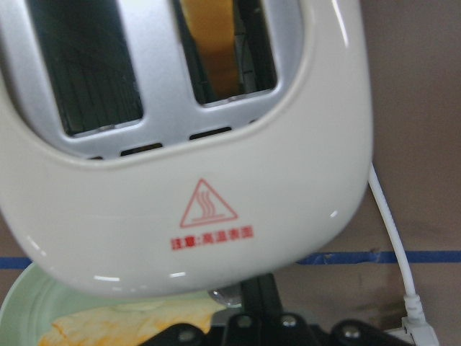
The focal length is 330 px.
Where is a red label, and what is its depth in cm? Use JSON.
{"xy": [207, 208], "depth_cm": 10.2}
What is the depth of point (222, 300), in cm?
15.9
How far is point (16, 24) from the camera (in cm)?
9.9
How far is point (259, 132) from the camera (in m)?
0.10
